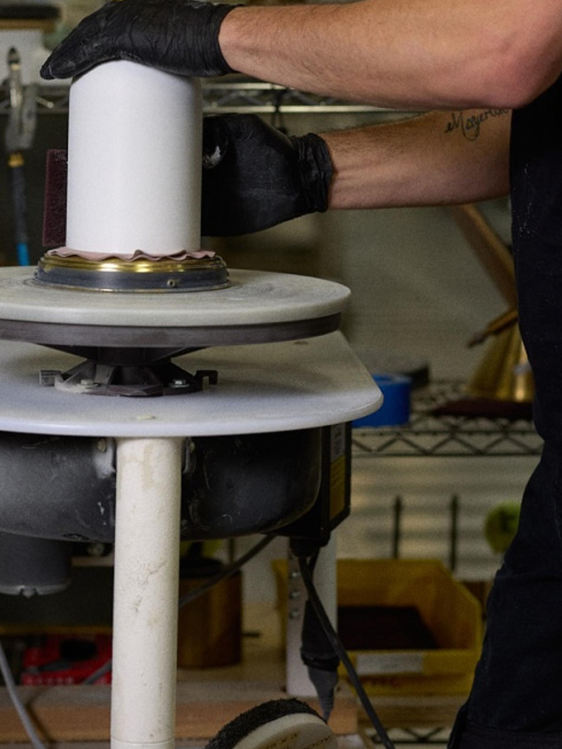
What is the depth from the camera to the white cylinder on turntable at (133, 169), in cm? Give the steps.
Opposite edges: (128, 61), (128, 255)
Physical size across the view ≈ 17.3 cm
Size in pixels = 255 - 61 = 194 px
Focal length ≈ 1710 px
Depth = focal length * physical size / size in pixels = 1710 * 17.3 / 194 = 152.5 cm
